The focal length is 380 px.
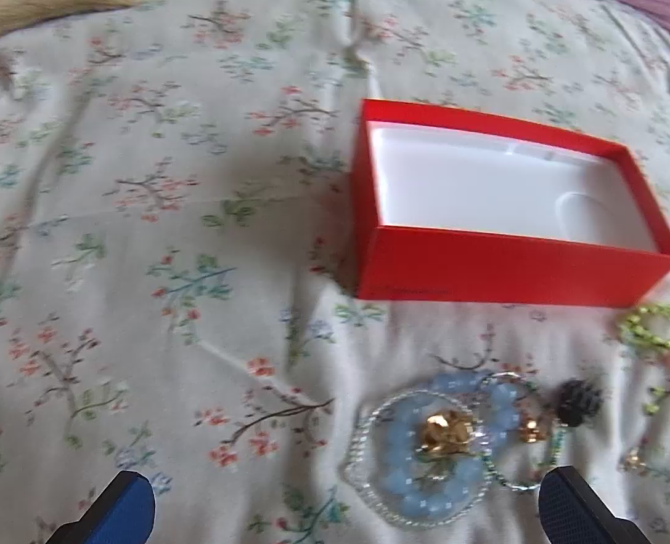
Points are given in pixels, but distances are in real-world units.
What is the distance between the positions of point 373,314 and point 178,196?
0.132m

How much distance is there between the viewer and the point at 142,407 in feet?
0.608

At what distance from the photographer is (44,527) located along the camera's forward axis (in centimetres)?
14.7

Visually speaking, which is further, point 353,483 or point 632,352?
point 632,352

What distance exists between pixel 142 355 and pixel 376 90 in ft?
0.808

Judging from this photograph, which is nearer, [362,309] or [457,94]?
[362,309]

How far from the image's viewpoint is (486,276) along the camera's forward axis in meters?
0.213

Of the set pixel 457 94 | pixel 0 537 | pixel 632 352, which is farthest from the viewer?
pixel 457 94

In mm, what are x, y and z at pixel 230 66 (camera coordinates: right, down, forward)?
(-83, -166, 328)

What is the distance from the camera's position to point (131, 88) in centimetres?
31.3

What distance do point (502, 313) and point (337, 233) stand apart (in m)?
0.099

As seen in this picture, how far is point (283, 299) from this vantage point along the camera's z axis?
0.721 feet

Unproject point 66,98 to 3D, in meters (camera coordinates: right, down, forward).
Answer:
(-0.240, -0.164, 0.334)

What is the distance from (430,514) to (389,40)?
0.352 m

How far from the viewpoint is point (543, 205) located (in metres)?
0.236

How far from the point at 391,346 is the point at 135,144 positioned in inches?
8.42

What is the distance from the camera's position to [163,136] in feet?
0.921

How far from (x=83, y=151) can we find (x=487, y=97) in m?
0.310

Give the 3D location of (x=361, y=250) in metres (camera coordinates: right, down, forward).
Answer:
(0.013, -0.011, 0.224)

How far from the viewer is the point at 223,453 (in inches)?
7.03

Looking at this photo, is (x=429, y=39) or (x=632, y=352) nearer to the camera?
(x=632, y=352)

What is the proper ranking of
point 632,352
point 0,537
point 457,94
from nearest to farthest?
point 0,537 < point 632,352 < point 457,94

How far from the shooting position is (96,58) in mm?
351
